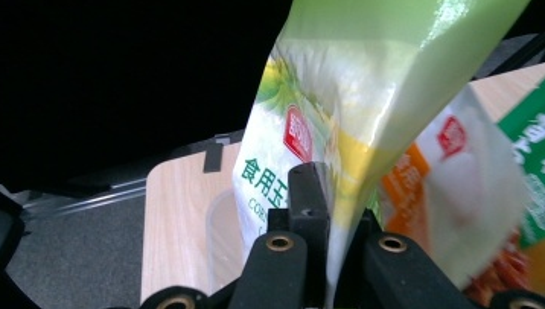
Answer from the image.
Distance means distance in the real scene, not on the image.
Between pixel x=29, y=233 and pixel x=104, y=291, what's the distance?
They're about 419 mm apart.
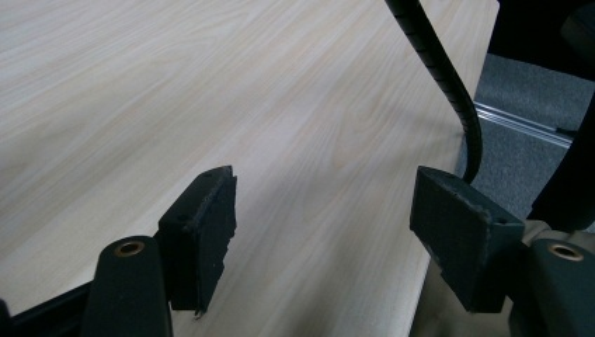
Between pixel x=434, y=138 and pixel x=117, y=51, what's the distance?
They're about 276 mm apart.
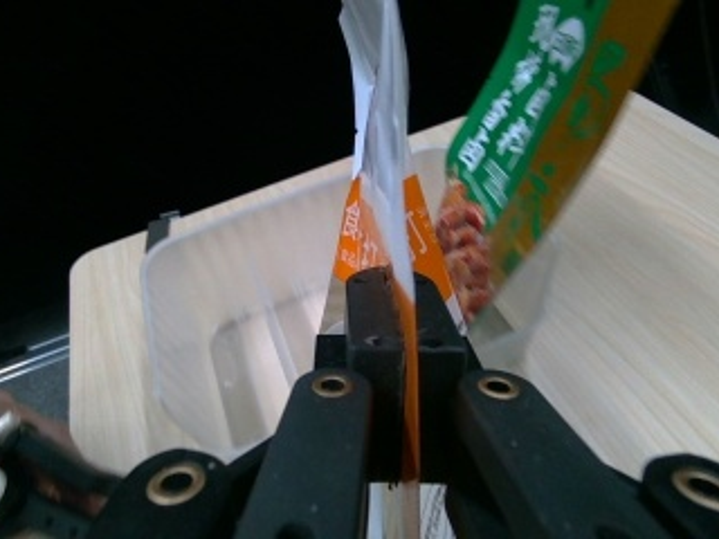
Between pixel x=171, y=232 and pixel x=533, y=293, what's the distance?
They're about 333 mm apart.
